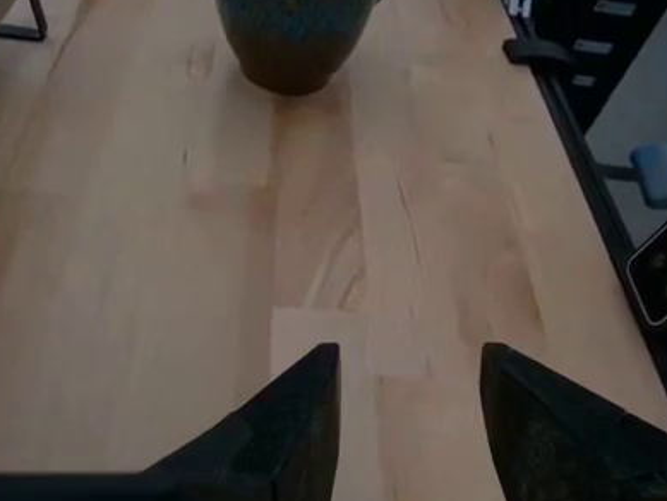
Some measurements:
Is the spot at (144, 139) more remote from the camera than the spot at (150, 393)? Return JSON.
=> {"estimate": true}
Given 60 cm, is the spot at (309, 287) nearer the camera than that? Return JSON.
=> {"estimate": true}
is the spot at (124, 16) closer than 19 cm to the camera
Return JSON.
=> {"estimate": false}
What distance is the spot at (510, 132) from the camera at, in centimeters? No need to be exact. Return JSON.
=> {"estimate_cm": 39}
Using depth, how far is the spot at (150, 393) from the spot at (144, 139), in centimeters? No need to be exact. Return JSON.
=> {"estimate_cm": 16}
